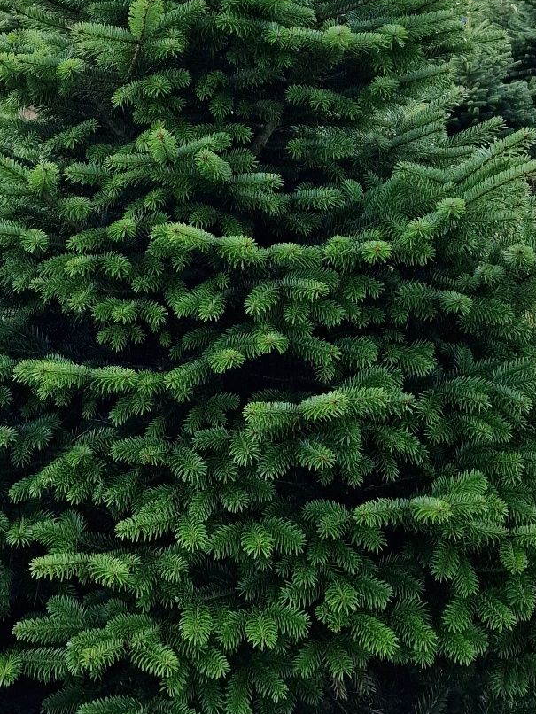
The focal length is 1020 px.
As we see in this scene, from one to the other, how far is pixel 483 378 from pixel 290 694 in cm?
83

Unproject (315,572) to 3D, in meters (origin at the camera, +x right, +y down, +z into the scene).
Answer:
(0.10, 0.45, 2.30)

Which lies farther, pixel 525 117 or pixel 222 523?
pixel 525 117

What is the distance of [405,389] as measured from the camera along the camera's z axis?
251 cm

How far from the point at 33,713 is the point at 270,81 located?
5.49 ft

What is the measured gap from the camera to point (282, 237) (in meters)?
2.50

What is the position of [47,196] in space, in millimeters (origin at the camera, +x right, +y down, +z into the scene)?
(-531, -388, 2398)

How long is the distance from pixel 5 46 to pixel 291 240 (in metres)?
0.89

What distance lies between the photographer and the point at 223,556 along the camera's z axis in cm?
237

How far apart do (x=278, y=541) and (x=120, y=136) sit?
1.08m

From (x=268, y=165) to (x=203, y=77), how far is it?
33 centimetres

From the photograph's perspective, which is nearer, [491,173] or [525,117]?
[491,173]

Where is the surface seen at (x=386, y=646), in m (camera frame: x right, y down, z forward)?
(0.24, 0.59, 2.27)

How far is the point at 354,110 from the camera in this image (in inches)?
98.2

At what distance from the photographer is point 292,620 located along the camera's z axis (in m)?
2.29

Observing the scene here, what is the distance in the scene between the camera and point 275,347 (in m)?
2.23

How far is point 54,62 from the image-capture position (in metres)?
2.32

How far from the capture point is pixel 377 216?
243 centimetres

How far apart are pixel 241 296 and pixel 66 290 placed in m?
0.42

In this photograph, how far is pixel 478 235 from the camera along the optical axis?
8.09ft
